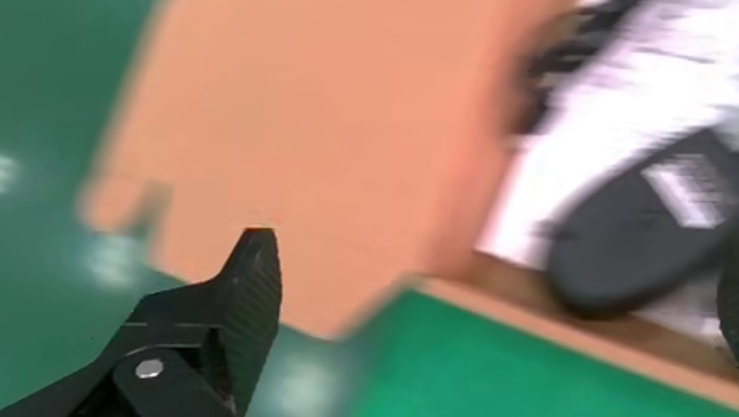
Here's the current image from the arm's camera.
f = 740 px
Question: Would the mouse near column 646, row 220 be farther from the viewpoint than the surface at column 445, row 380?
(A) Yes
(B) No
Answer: B

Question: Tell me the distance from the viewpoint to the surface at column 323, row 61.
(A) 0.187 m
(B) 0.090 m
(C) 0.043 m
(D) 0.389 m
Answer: D

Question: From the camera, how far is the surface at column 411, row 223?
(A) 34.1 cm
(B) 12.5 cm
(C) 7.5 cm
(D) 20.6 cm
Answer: A

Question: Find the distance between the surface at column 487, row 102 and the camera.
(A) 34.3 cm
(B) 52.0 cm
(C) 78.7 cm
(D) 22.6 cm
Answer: A

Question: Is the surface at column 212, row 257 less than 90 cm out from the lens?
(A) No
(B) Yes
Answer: B

